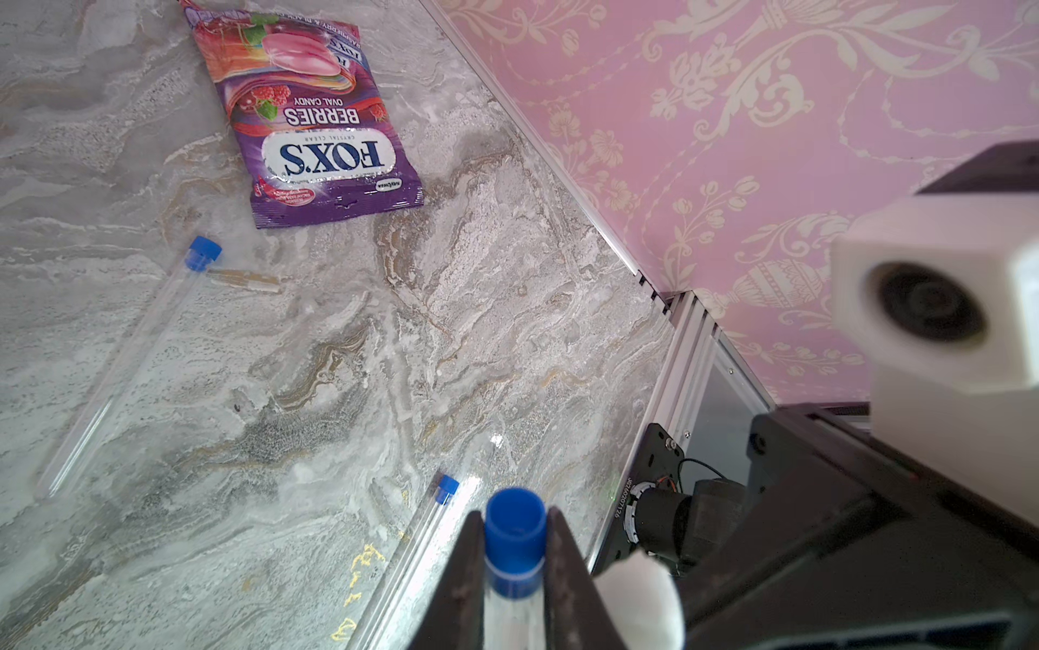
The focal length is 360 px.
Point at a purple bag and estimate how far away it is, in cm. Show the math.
Location: (330, 168)
Edge pixels: (232, 125), (372, 78)
Span in the image = √((372 - 232)² + (125 - 78)²) = 148 px
Physical span ≈ 11.6 cm
Distance from the camera = focal length × physical span / span in the image = 360 × 11.6 / 148 = 28.2 cm
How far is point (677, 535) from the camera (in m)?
0.360
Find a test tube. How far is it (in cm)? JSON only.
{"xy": [88, 431], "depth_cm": 21.4}
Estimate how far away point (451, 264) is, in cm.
35.9
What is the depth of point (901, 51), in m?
0.297
